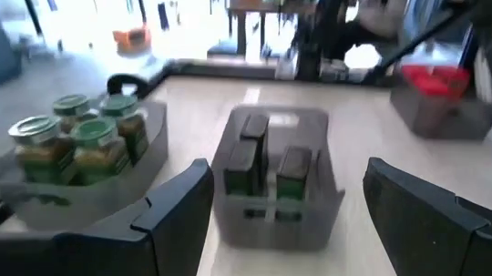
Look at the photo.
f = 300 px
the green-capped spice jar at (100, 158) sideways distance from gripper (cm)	21.8 left
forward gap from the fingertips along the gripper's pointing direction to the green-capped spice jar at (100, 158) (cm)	24.5
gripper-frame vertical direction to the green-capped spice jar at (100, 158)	down
